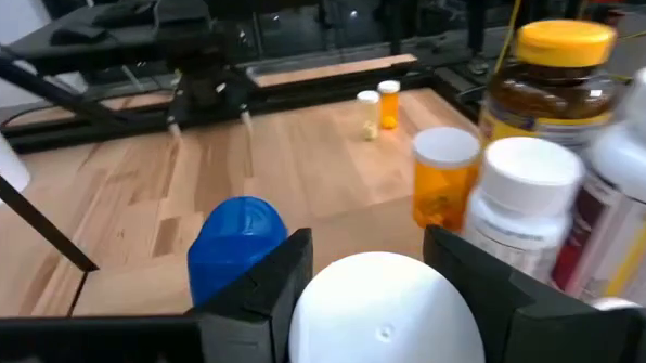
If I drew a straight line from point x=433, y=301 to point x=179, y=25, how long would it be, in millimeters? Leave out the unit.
501
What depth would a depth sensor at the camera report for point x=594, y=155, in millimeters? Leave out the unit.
168
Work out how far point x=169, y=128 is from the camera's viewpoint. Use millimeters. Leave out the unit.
537
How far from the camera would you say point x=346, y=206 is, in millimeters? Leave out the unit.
366
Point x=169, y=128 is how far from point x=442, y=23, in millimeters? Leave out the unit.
3509
